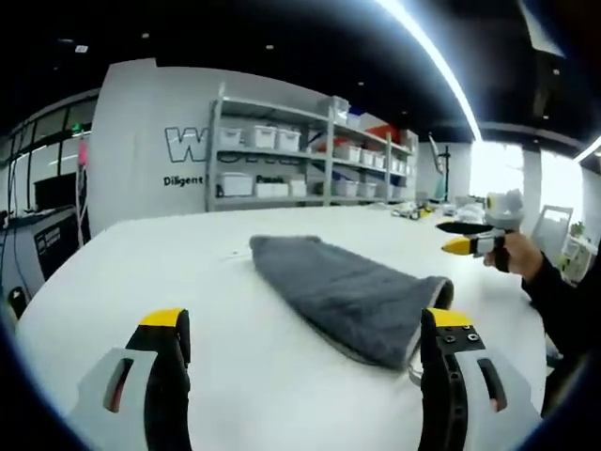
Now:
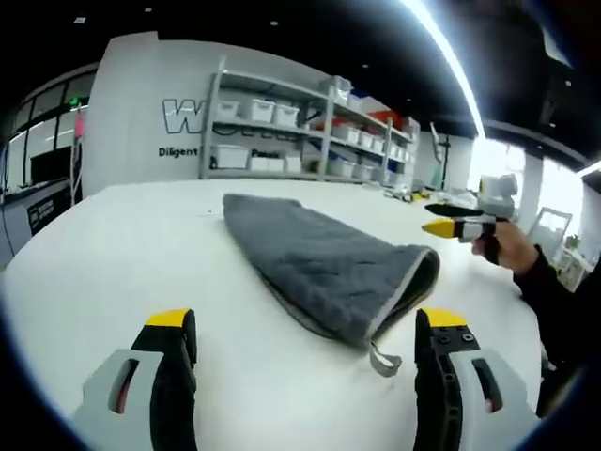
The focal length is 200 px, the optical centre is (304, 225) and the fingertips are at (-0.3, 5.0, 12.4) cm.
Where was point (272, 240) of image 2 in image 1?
[304, 283]
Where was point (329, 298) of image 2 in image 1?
[369, 334]
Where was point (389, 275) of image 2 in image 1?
[414, 308]
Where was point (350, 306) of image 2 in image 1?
[388, 339]
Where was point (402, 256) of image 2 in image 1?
[423, 289]
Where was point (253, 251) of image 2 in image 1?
[289, 296]
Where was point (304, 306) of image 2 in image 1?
[351, 343]
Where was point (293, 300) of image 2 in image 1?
[340, 338]
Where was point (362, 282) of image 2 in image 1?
[392, 317]
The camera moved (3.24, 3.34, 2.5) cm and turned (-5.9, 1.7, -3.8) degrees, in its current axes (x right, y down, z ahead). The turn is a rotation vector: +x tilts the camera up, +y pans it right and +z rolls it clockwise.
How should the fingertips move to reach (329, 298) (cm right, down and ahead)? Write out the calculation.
In image 1: (369, 334)
Lens distortion: too large to triangulate
Estimated depth: about 15.3 cm
Right of the camera: about 2.0 cm
Down from the camera: about 5.9 cm
Offset = (right, down, depth) - fingertips = (2.0, 5.9, 15.3) - (-0.3, 5.0, 12.4) = (2.3, 0.9, 2.9) cm
Is that point where the fingertips would close? no
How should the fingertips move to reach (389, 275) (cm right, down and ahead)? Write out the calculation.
In image 1: (414, 308)
Lens distortion: too large to triangulate
Estimated depth: about 17.7 cm
Right of the camera: about 8.2 cm
Down from the camera: about 4.8 cm
Offset = (right, down, depth) - fingertips = (8.2, 4.8, 17.7) - (-0.3, 5.0, 12.4) = (8.5, -0.2, 5.3) cm
Is that point where the fingertips would close? no
